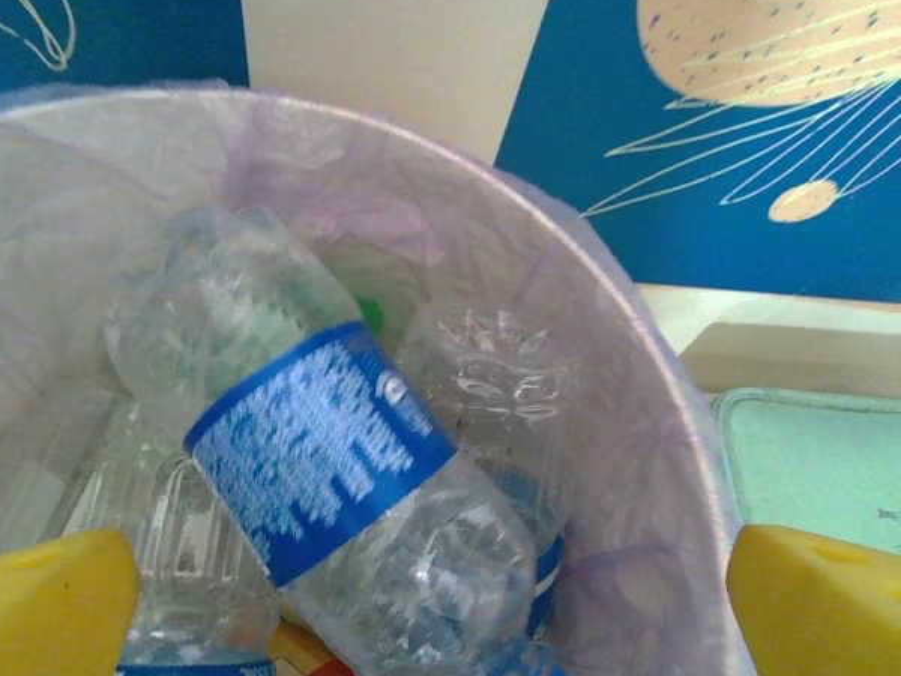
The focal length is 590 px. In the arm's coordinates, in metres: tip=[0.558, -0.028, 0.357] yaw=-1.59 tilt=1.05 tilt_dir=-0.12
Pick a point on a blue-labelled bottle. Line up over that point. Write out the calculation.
Blue-labelled bottle: pixel (385, 535)
Going straight down, the gripper lands at: (398, 606)
Gap right in the picture: about -0.004 m
Gap up in the picture: about 0.014 m
Picture right, in the arm's axes = (cos(yaw), sin(yaw)) = (cos(-1.59), sin(-1.59)) = (-0.019, -1.000)
Picture up, in the arm's axes = (-sin(yaw), cos(yaw)) = (1.000, -0.019)
Move = gap right * picture right + gap up * picture up = -0.004 * (-0.019, -1.000) + 0.014 * (1.000, -0.019) = (0.014, 0.004) m
New position = tip + move = (0.558, -0.028) + (0.014, 0.004) = (0.572, -0.024) m
Length of the move = sqrt(0.014^2 + 0.004^2) = 0.015 m
Lined up before moving (within 0.02 m)? 0.015 < 0.02, so yes
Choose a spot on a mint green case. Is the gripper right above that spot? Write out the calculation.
Mint green case: pixel (813, 458)
Going straight down, the gripper lands at: (398, 606)
Gap right in the picture: about 0.307 m
Gap up in the picture: about 0.131 m
Picture right, in the arm's axes = (cos(yaw), sin(yaw)) = (cos(-1.59), sin(-1.59)) = (-0.019, -1.000)
Picture up, in the arm's axes = (-sin(yaw), cos(yaw)) = (1.000, -0.019)
Move = gap right * picture right + gap up * picture up = 0.307 * (-0.019, -1.000) + 0.131 * (1.000, -0.019) = (0.125, -0.309) m
New position = tip + move = (0.558, -0.028) + (0.125, -0.309) = (0.683, -0.337) m
Length of the move = sqrt(0.125^2 + (-0.309)^2) = 0.333 m
Lined up (within 0.02 m)? 0.333 >= 0.02, so no
